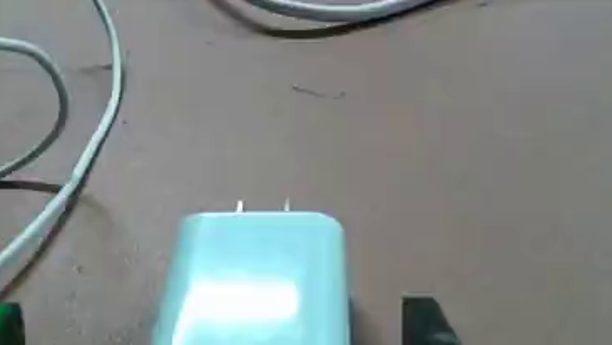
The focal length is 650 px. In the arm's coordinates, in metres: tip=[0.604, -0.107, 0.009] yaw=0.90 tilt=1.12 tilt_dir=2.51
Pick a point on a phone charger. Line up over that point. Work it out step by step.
Phone charger: at (253, 320)
Where the gripper would land: (219, 307)
Offset right in the picture ≈ 0.010 m
Offset up in the picture ≈ -0.018 m
Picture right, in the arm's axes = (cos(yaw), sin(yaw)) = (cos(0.90), sin(0.90)) = (0.622, 0.783)
Picture up, in the arm's axes = (-sin(yaw), cos(yaw)) = (-0.783, 0.622)
Move = offset right * picture right + offset up * picture up = 0.010 * (0.622, 0.783) + (-0.018) * (-0.783, 0.622) = (0.020, -0.003) m
Goal = tip + move = (0.604, -0.107) + (0.020, -0.003) = (0.624, -0.110) m
Distance to move = sqrt(0.020^2 + (-0.003)^2) = 0.02022 m
Lined up already (within 0.02 m)? 0.02022 >= 0.02, so no
